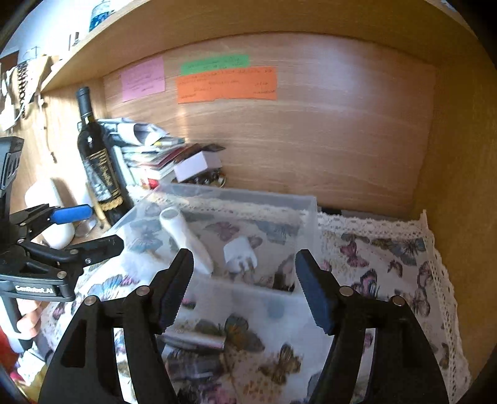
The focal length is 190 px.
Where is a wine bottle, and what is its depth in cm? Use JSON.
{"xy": [101, 173], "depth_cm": 26.7}
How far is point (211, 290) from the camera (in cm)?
22.1
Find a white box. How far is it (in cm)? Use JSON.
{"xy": [202, 162], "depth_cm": 33.0}
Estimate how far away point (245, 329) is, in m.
0.177
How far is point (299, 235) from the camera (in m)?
0.297
